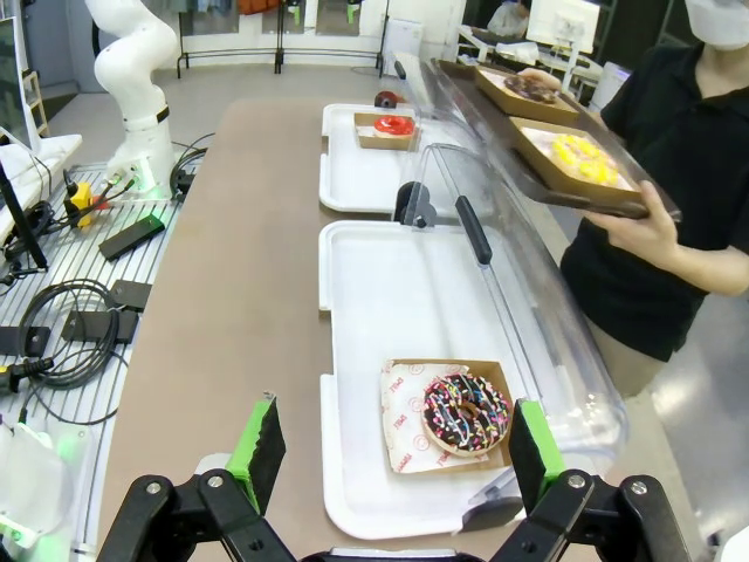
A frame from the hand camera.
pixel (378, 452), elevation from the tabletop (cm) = 0.0
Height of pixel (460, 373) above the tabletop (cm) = 2.8
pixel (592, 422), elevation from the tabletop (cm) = 15.1
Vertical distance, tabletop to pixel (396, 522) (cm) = 2.1
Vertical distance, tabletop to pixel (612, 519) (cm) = 32.7
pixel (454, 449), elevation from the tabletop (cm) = 3.0
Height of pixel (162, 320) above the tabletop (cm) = 0.0
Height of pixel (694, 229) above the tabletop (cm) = 16.4
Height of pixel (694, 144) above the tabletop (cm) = 27.2
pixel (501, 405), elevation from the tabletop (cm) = 3.5
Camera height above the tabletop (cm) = 42.0
